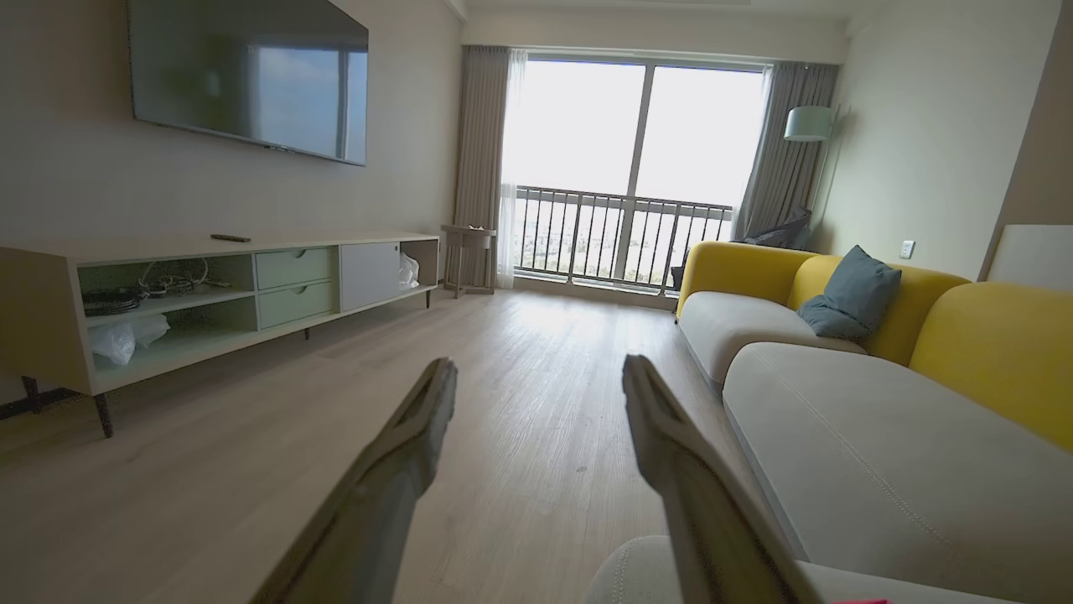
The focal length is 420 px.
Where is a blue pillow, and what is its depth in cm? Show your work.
Position in the image: (847, 294)
Endpoints: (821, 337), (886, 264)
Apparent span = √((886 − 821)² + (337 − 264)²) = 98 px
True span ≈ 31.7 cm
Depth = focal length × true span / apparent span = 420 × 31.7 / 98 = 135.9 cm
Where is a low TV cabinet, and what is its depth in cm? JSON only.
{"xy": [209, 294], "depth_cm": 132.7}
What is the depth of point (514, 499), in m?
1.02
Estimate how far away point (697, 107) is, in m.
3.14
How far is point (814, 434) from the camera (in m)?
0.85
